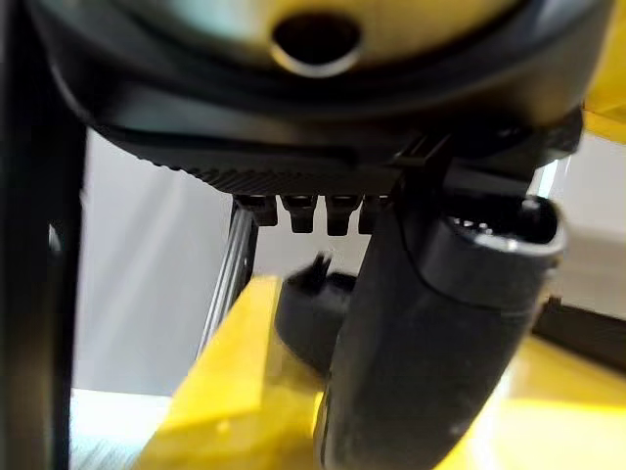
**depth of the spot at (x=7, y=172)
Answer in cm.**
~5 cm

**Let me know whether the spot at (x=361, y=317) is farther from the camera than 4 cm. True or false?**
true

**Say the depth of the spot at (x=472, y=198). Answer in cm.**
~6 cm

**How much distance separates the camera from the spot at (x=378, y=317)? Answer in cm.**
~6 cm

